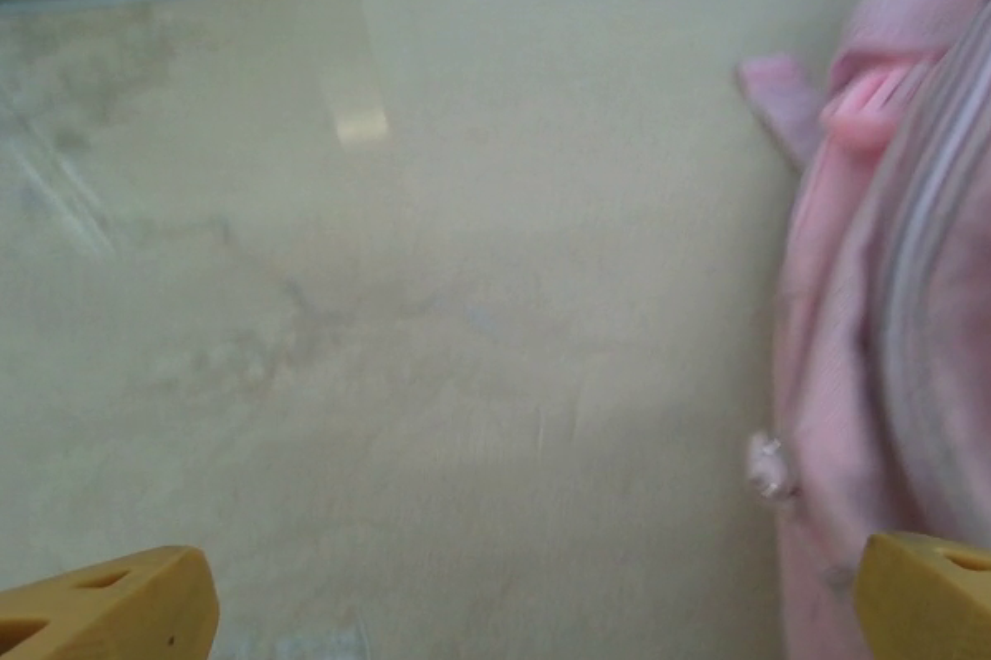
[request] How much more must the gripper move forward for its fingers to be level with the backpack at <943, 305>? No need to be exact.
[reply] Roughly 0.06 meters.
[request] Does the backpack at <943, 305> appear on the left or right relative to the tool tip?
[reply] Easy: right.
